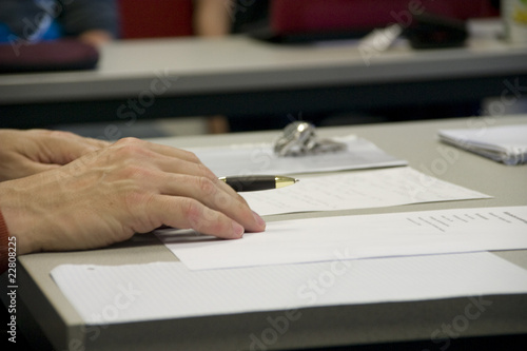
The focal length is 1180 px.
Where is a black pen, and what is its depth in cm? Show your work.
Position in the image: (257, 182)
Endpoints: (219, 179), (298, 180)
Apparent size = √((298 - 219)² + (180 - 179)²) = 79 px
True size ≈ 7.5 cm
Distance = focal length · true size / apparent size = 1180 · 7.5 / 79 = 112.0 cm
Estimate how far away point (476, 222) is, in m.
0.98
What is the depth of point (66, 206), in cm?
96.4
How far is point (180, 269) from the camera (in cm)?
90.7
